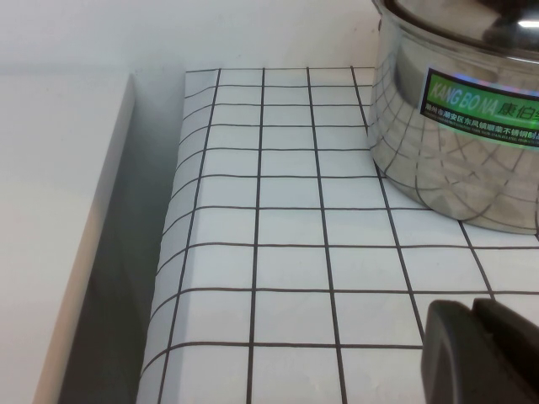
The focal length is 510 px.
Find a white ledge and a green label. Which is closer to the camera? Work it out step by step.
White ledge: at (58, 219), depth ~ 34.5 cm
Green label: at (480, 109), depth ~ 30.0 cm
Compare the depths: 30.0 < 34.5
Closer: green label
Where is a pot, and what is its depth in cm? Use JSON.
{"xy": [462, 126], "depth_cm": 31.2}
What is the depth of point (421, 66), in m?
0.320
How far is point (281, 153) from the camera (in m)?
0.395
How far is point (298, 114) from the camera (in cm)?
43.7
